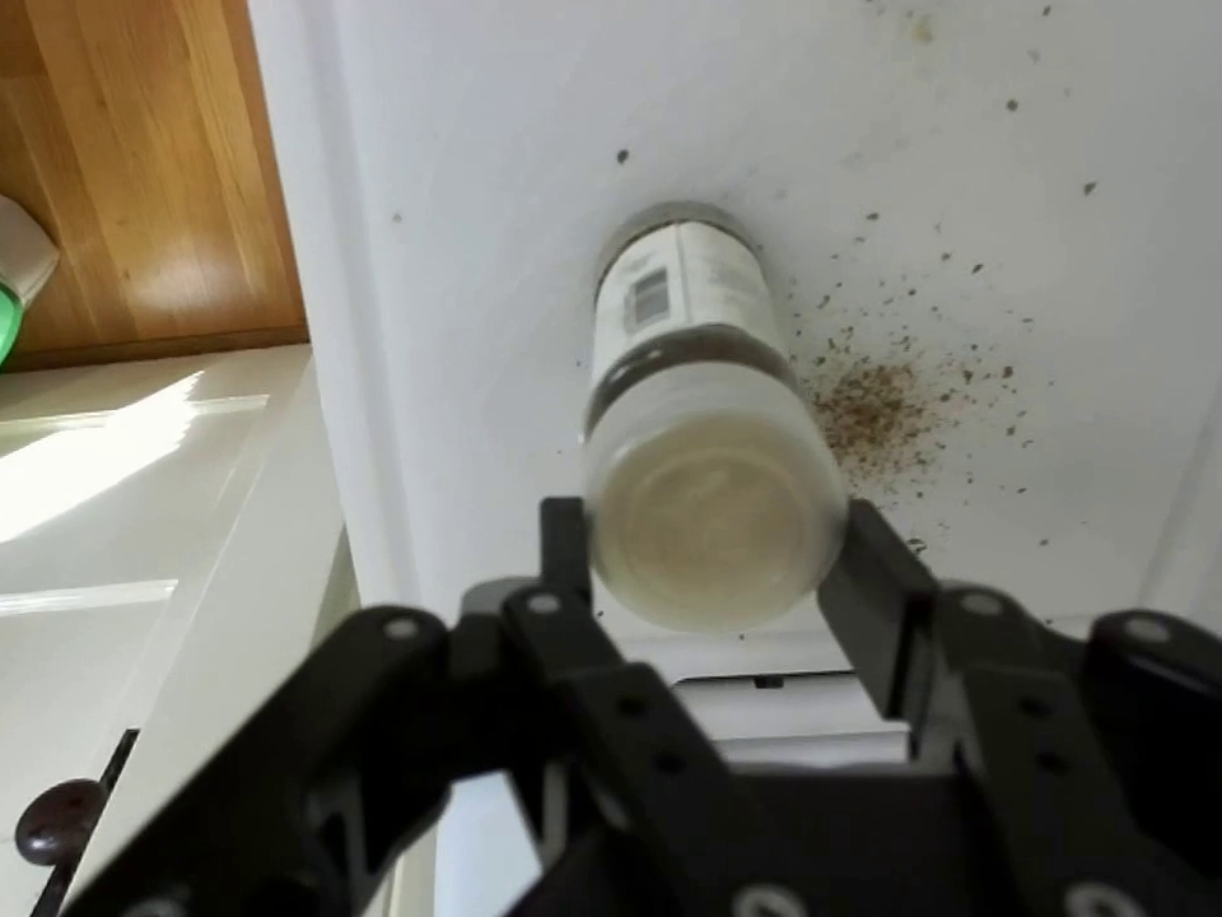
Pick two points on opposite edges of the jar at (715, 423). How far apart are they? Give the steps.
Actual span ≈ 4.0 cm
Opposite edges: (584, 474), (797, 392)
Apparent span = sqrt((797 - 584)^2 + (474 - 392)^2) = 228 px
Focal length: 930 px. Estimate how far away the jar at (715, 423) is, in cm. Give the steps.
Distance = focal length * actual span / apparent span = 930 * 4.0 / 228 = 16.3 cm
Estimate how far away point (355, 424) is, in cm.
28.3
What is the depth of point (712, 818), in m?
0.078
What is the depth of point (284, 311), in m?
1.325
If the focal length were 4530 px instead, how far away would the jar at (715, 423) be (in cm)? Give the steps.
Distance = focal length * actual span / apparent span = 4530 * 4.0 / 228 = 79.5 cm
